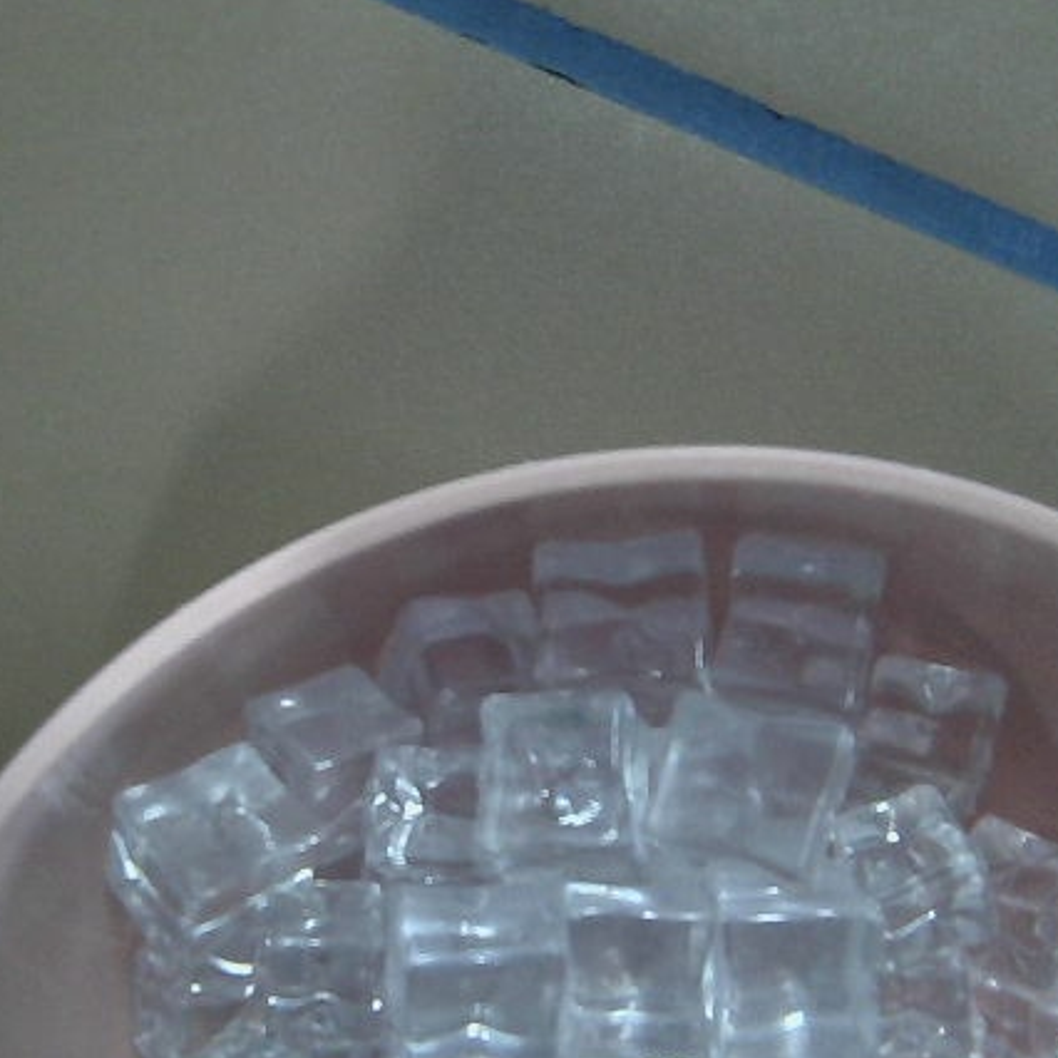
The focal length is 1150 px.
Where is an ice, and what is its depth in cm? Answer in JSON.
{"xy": [753, 781], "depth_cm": 16.1}
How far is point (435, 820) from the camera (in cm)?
16.9
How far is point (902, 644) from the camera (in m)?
0.17
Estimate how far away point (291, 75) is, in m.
0.21
